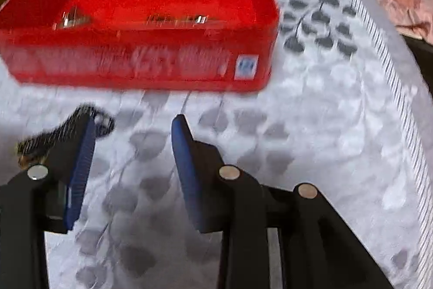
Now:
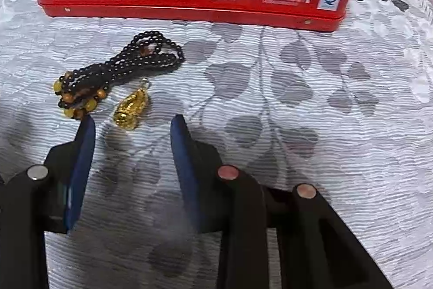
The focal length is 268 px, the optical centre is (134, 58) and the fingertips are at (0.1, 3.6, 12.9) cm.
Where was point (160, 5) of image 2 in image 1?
[103, 78]
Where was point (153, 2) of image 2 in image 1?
[97, 76]
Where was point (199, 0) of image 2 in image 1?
[133, 74]
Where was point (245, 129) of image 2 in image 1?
[156, 186]
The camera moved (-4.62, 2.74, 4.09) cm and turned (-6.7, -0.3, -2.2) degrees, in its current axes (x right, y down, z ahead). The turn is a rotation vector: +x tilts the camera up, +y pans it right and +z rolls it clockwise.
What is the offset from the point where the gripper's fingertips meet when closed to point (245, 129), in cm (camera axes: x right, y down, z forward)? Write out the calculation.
In image 1: (156, 186)
Lens distortion: too large to triangulate
Depth by eye ≈ 12.9 cm
Right of the camera ≈ 5.9 cm
Down from the camera ≈ 3.8 cm
From the fingertips = (right, down, depth) - fingertips = (5.9, 3.8, 12.9) - (0.1, 3.6, 12.9) = (5.8, 0.2, 0.0) cm
If I closed now, would that point be between the fingertips? no
